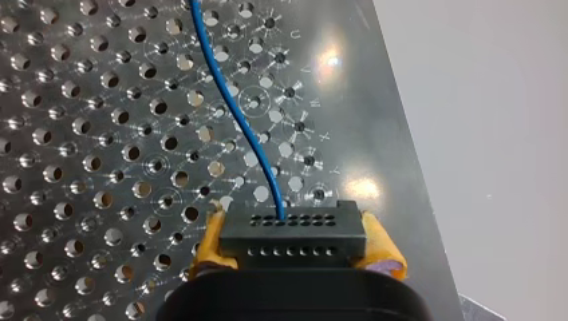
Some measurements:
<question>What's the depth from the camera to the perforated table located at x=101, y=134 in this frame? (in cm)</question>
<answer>about 21.2 cm</answer>
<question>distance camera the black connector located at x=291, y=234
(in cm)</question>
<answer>about 10.4 cm</answer>
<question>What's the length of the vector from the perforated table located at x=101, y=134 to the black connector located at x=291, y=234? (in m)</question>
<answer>about 0.149 m</answer>
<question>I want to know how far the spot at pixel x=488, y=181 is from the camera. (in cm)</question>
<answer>about 24.2 cm</answer>
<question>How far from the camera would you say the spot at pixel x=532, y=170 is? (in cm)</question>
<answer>about 24.6 cm</answer>
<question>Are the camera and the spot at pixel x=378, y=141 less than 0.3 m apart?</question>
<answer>yep</answer>
